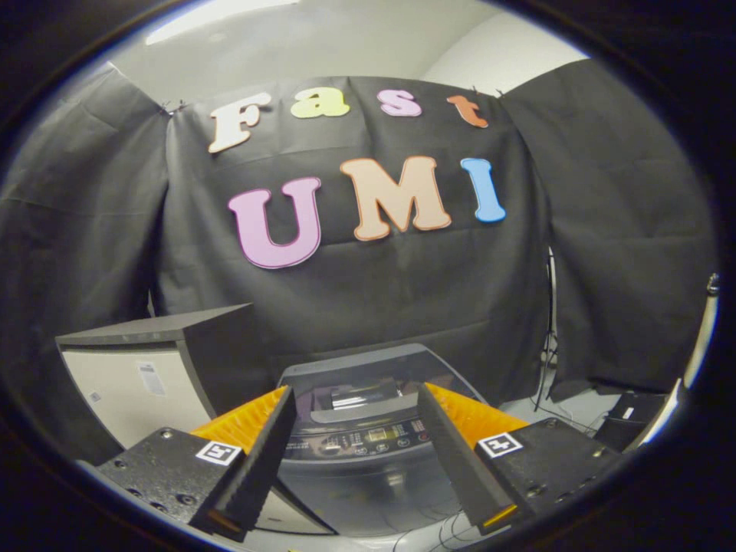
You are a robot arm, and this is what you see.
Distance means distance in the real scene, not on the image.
1. what is distance between the point at <296, 208> and the point at <287, 346>
49.6 centimeters
2. What's the camera's distance to the point at <296, 208>?
71.4 centimeters
3. Give me the depth of the point at <267, 342>.
73.3 centimeters
4. what depth is the point at <181, 398> at
21.5 centimeters
5. What distance is there between the point at <565, 290> and the point at <181, 398>?
132.0 centimeters
6. The point at <516, 336> — depth?
87.9 centimeters
7. Along the viewing direction, how far away is the point at <478, 315>?
83.2 centimeters
8. between the point at <287, 346> and the point at <565, 290> which is further from camera
the point at <565, 290>
